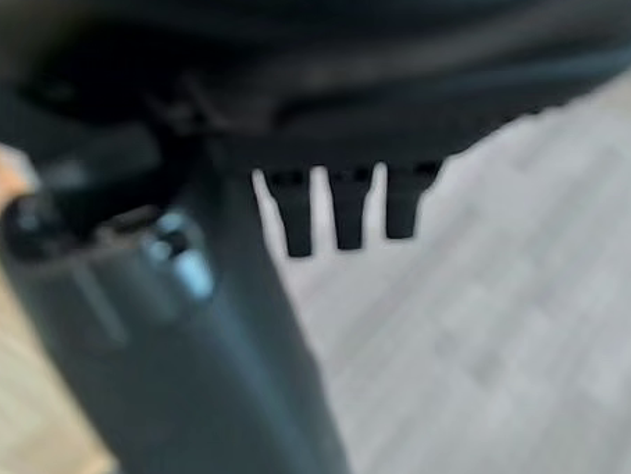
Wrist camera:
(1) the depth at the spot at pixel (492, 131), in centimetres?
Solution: 7.2
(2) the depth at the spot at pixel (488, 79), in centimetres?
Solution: 6.1
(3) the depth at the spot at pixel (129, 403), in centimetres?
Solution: 7.3
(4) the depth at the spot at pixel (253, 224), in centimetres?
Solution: 8.3
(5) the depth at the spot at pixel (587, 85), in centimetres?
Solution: 6.3
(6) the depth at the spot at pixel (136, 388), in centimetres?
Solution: 7.1
